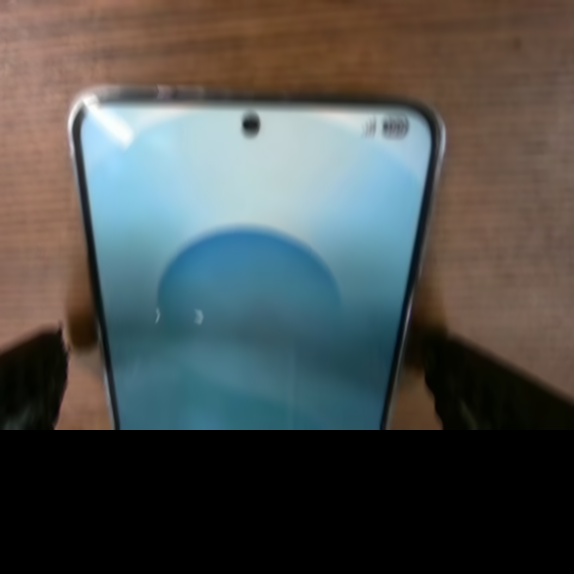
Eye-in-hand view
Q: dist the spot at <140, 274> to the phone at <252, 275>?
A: 2.6 cm
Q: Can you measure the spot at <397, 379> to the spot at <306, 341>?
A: 2.8 cm
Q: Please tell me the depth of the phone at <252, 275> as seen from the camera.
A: 8.9 cm
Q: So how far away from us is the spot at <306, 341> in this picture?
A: 9.5 cm
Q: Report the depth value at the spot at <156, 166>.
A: 8.0 cm
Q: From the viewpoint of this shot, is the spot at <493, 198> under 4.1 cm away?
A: nope
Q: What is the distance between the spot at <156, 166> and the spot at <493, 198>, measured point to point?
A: 7.5 cm
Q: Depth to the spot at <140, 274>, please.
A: 8.8 cm
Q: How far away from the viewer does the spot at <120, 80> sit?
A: 7.8 cm
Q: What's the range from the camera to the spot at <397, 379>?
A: 10.4 cm
